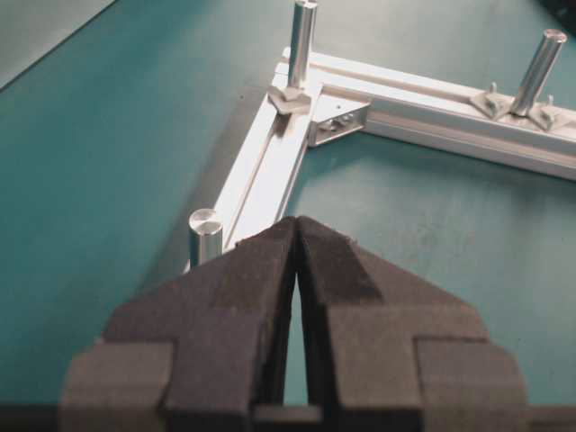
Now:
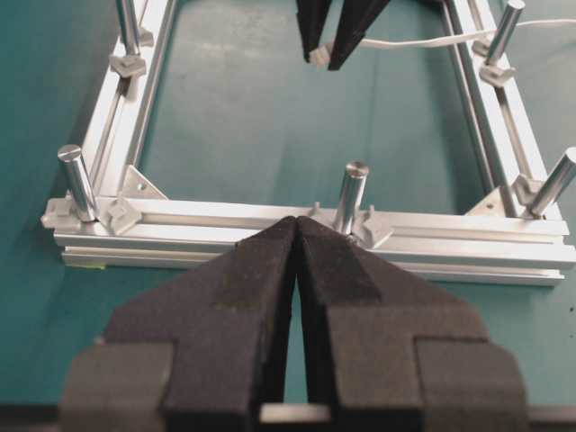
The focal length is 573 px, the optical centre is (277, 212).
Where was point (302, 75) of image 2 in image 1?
hidden
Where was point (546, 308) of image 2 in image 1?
out of view
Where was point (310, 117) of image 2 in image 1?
out of view
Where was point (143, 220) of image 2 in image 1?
out of view
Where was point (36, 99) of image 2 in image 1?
[31, 345]
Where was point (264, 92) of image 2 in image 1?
hidden
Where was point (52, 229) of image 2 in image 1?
out of view
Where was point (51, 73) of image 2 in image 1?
[73, 291]
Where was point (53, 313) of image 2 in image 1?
out of view
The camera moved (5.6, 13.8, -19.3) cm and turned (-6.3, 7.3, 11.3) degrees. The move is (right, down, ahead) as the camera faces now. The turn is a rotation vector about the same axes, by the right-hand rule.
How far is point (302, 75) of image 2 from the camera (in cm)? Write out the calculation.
In image 1: hidden, so can't triangulate
Estimated depth ≈ 46.3 cm
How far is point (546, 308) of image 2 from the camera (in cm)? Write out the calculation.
In image 1: out of view, so can't triangulate
Estimated depth ≈ 34.3 cm
